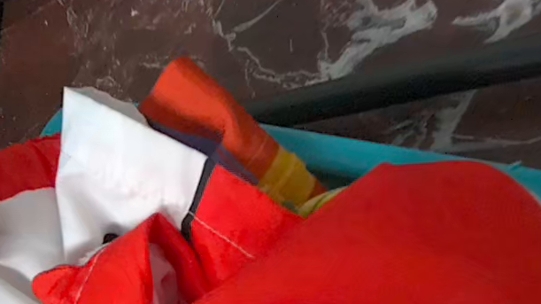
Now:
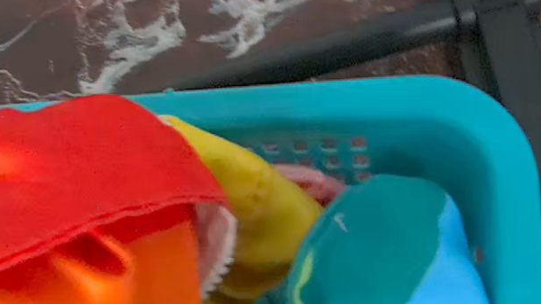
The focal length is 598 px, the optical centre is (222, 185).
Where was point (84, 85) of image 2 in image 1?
[323, 65]
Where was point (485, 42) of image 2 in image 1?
out of view
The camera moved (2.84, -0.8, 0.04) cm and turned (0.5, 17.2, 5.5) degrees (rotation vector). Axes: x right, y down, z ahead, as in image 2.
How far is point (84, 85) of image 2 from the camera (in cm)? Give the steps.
In image 1: (323, 65)
Lens distortion: small, but non-square pixels can throw off triangulation
Estimated depth ≈ 36.0 cm
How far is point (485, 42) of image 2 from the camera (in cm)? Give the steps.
In image 1: out of view, so can't triangulate
Estimated depth ≈ 25.9 cm
